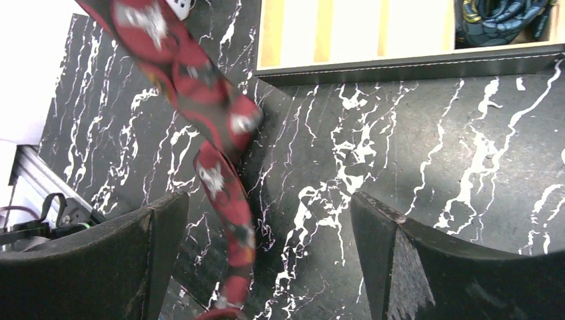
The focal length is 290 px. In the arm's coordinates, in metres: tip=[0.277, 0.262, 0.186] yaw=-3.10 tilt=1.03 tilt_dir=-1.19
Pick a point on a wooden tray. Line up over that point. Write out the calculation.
Wooden tray: at (332, 41)
Where the gripper would land: (352, 189)
Error right in the picture ≈ -0.014 m
Error up in the picture ≈ 0.156 m
Picture right, in the arm's axes = (cos(yaw), sin(yaw)) = (cos(-3.10), sin(-3.10)) = (-0.999, -0.042)
Picture up, in the arm's axes = (-sin(yaw), cos(yaw)) = (0.042, -0.999)
Move = error right × picture right + error up × picture up = -0.014 × (-0.999, -0.042) + 0.156 × (0.042, -0.999) = (0.021, -0.155) m
Target = tip + move = (0.277, 0.262) + (0.021, -0.155) = (0.298, 0.107) m
Distance to move = √(0.021² + (-0.155)²) = 0.156 m
Lined up to begin with (within 0.02 m)? 0.156 ≥ 0.02, so no
